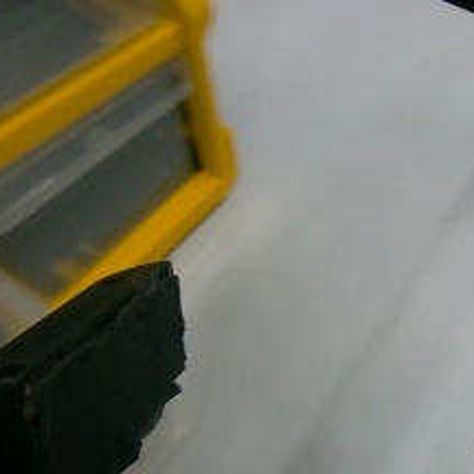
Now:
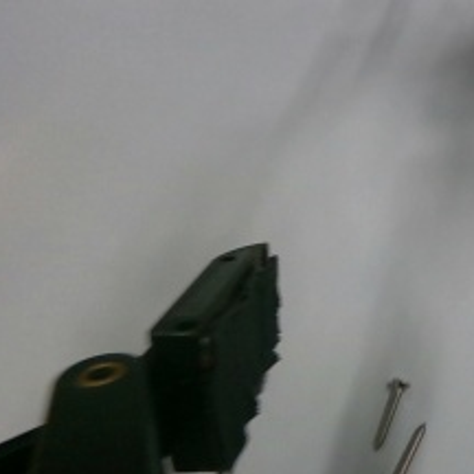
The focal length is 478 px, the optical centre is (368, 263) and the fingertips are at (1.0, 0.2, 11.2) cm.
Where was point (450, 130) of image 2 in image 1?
out of view
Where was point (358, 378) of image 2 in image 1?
[467, 406]
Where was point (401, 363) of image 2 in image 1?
out of view
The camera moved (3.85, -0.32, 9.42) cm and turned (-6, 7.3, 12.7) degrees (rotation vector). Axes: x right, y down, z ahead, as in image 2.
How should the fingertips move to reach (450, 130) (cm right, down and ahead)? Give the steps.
In image 1: out of view, so can't triangulate
Estimated depth ≈ 23.6 cm
Right of the camera = (x - centre x) × depth / focal length = (450 - 368) × 23.6 / 478 = 4.0 cm
Down from the camera = (y - centre y) × depth / focal length = (130 - 263) × 23.6 / 478 = -6.6 cm
From the fingertips = (right, down, depth) - fingertips = (4.0, -6.6, 23.6) - (1.0, 0.2, 11.2) = (3.0, -6.8, 12.4) cm
Between the fingers? no
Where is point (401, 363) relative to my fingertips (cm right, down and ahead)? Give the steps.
In image 1: out of view, so can't triangulate
Estimated depth ≈ 17.8 cm
Right of the camera = (x - centre x) × depth / focal length = (401 - 368) × 17.8 / 478 = 1.2 cm
Down from the camera = (y - centre y) × depth / focal length = (363 - 263) × 17.8 / 478 = 3.7 cm
From the fingertips = (right, down, depth) - fingertips = (1.2, 3.7, 17.8) - (1.0, 0.2, 11.2) = (0.2, 3.5, 6.6) cm
Between the fingers? no
